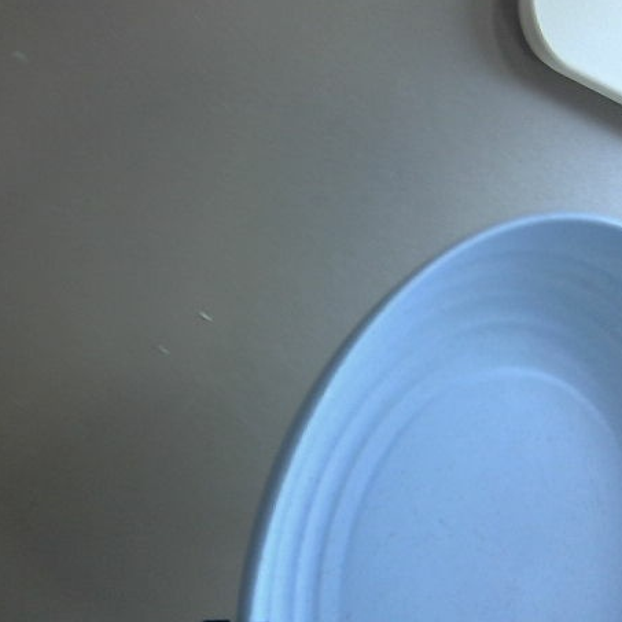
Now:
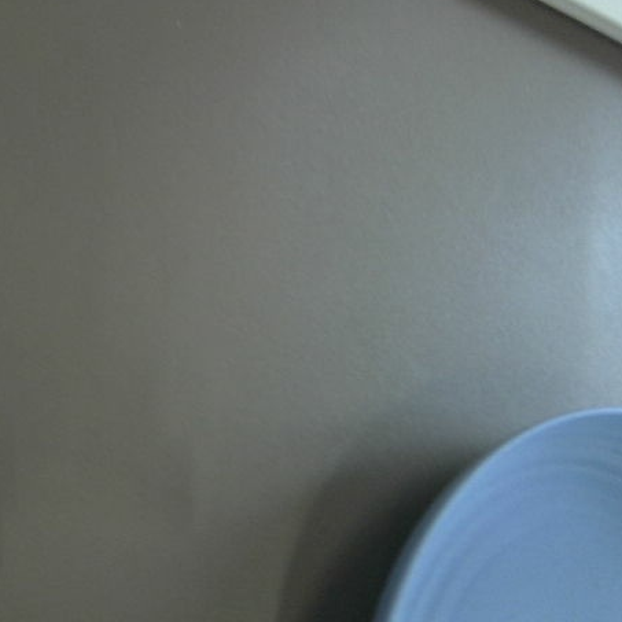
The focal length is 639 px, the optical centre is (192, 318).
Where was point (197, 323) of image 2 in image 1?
hidden
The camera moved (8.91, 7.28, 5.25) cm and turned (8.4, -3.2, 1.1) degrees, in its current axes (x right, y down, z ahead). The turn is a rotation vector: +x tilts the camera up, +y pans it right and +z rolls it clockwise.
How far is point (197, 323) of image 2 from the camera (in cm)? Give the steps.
Match in image 1: hidden, so can't triangulate
Depth by eye ≈ 20.5 cm
